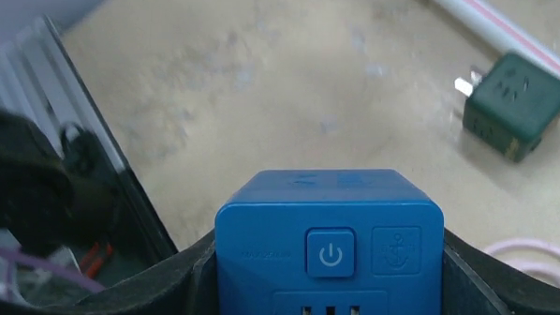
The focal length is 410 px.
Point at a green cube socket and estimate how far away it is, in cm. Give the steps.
Location: (518, 99)
Edges: (487, 143), (540, 68)
Apparent span = √((540 − 487)² + (143 − 68)²) = 92 px
Actual span ≈ 6.7 cm
Depth = focal length × actual span ÷ apparent span = 410 × 6.7 ÷ 92 = 29.9 cm
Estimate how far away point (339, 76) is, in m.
0.39
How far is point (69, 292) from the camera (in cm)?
36.8
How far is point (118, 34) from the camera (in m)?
0.48
